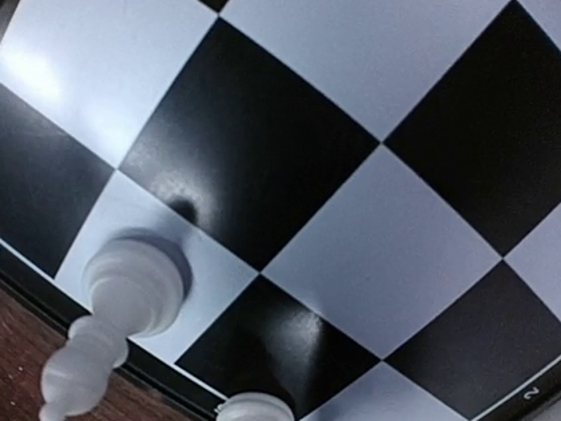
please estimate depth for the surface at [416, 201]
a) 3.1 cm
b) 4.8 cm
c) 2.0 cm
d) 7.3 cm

d

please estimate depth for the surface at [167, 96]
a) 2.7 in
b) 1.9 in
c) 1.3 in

a

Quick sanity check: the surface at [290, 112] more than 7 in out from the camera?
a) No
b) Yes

a

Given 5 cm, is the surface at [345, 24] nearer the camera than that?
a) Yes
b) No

b

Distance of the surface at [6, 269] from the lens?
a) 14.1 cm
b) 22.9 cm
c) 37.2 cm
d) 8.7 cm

d

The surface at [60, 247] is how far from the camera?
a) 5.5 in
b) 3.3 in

b

